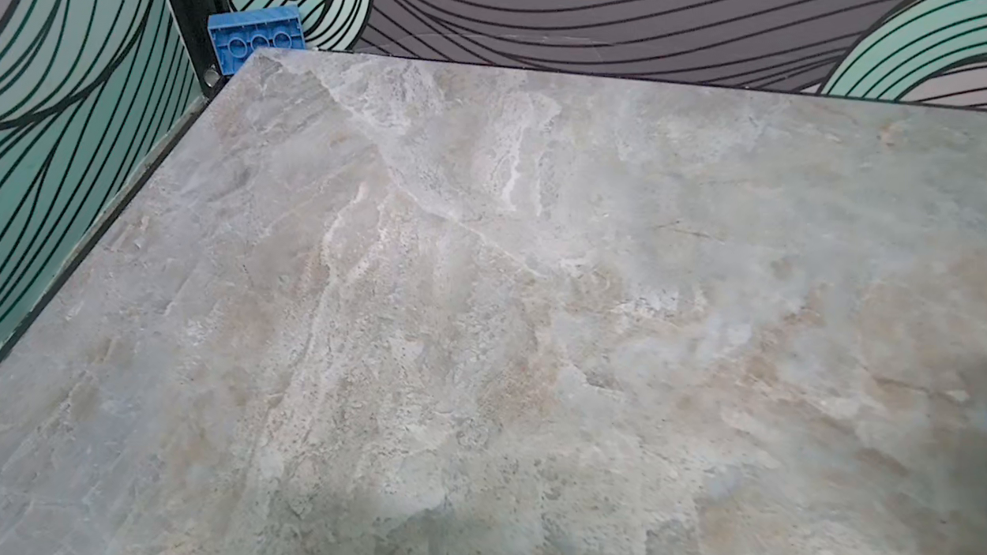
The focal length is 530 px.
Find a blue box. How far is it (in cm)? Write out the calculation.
Pixel: (243, 32)
Edge pixels: (214, 47), (300, 19)
Apparent size = √((300 - 214)² + (47 - 19)²) = 90 px
Actual size ≈ 6.8 cm
Depth = focal length × actual size / apparent size = 530 × 6.8 / 90 = 40.0 cm
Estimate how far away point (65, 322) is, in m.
0.25
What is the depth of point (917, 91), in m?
0.36
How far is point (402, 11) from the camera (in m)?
0.39
